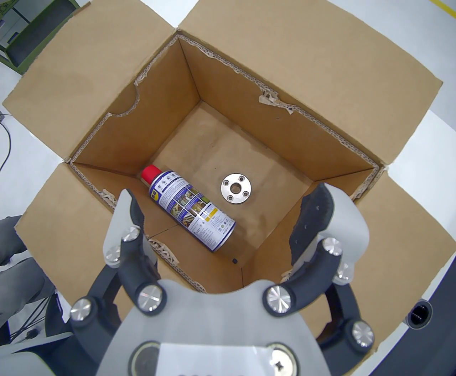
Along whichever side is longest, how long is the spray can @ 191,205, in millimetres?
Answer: Around 191 mm
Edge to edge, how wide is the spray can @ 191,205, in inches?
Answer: Around 2.3 in
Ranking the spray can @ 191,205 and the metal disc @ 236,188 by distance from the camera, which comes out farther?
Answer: The metal disc
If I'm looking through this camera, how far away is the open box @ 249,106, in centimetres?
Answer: Around 25.3 cm
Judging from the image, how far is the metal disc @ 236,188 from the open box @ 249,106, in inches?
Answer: Around 5.9 in
